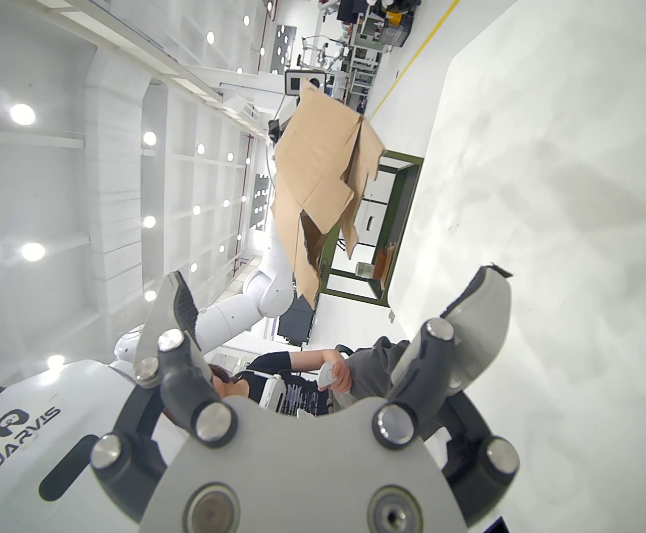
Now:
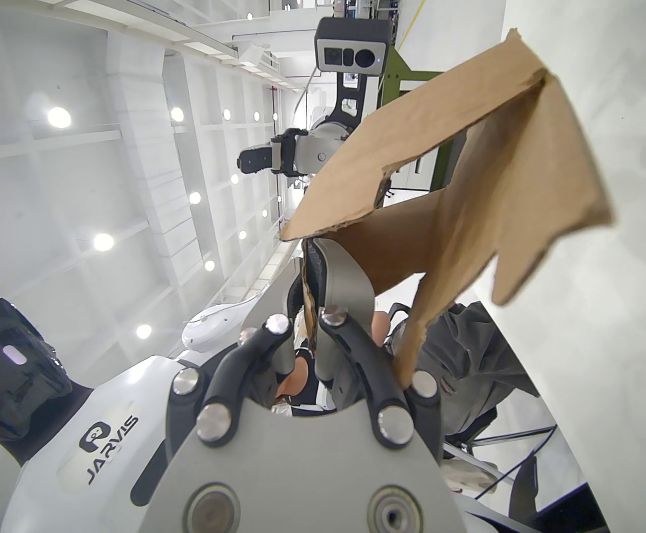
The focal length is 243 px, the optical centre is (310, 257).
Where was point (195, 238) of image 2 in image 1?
[139, 263]
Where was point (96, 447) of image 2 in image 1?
[10, 432]
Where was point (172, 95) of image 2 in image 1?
[149, 119]
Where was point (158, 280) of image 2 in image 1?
[85, 305]
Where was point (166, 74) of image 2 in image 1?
[147, 100]
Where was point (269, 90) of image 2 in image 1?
[246, 137]
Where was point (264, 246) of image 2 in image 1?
[215, 282]
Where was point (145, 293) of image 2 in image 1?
[66, 317]
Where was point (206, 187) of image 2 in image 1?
[164, 213]
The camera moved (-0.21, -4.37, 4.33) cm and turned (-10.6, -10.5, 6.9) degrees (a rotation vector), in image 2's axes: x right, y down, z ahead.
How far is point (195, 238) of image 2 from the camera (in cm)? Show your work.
Match in image 1: (139, 263)
Lens distortion: small
Without the rotation = (139, 263) rotated by (10.6, 10.5, -6.9) degrees = (197, 236)
Shift in x = 197 - 195 = 2 px, too small to triangulate
Depth by eye ≈ 489.1 cm
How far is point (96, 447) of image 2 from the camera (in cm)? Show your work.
Match in image 1: (10, 432)
Lens distortion: too large to triangulate
Depth by eye ≈ 23.8 cm
